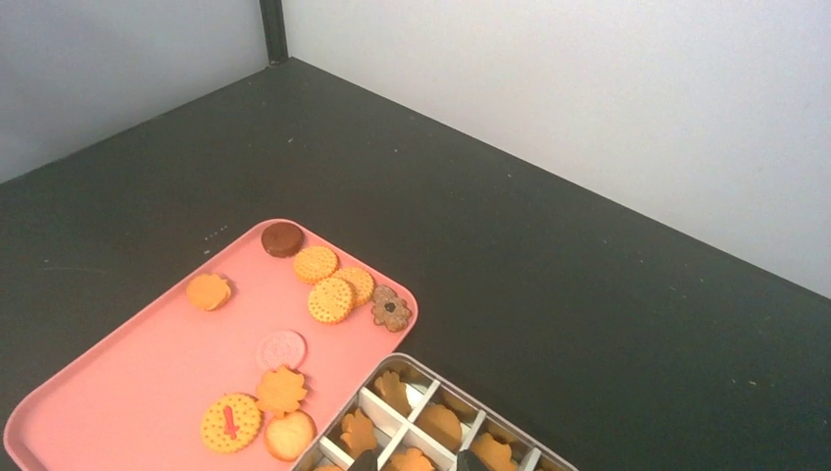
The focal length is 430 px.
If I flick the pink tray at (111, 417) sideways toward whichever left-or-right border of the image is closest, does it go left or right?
Left
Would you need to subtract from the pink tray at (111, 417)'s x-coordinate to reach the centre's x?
No
